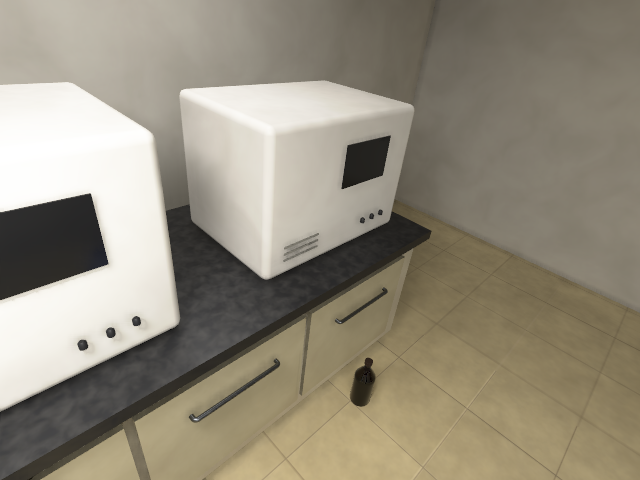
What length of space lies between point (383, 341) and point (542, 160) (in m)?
2.02

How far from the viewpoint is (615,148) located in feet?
8.73

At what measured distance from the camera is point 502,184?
330.0 centimetres

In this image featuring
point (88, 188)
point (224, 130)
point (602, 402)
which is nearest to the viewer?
point (88, 188)

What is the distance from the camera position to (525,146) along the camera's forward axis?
307.2cm

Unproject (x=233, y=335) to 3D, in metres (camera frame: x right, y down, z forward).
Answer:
(-0.288, 0.318, 1.233)

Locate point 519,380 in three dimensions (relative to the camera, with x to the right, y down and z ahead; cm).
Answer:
(118.4, 83.4, 220.0)

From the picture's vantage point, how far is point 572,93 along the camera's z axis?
2.74 meters

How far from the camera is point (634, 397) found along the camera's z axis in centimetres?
217.9

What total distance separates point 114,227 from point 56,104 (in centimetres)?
38.7

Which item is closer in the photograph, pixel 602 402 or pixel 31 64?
pixel 31 64

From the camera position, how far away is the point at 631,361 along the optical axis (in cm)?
242.3

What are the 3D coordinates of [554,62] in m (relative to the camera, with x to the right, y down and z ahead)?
(1.744, -1.320, 2.756)

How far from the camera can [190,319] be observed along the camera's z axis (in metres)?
1.27

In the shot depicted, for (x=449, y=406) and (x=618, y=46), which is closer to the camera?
(x=449, y=406)

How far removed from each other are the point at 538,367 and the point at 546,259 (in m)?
1.28

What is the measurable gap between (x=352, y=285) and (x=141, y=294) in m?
0.93

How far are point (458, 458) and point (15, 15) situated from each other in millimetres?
2679

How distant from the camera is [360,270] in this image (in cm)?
161.4

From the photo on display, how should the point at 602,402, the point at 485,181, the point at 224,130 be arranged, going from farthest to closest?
the point at 485,181 → the point at 602,402 → the point at 224,130

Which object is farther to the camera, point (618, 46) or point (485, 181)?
point (485, 181)

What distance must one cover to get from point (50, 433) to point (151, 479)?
0.49m

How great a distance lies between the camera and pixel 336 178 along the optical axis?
1.49 m
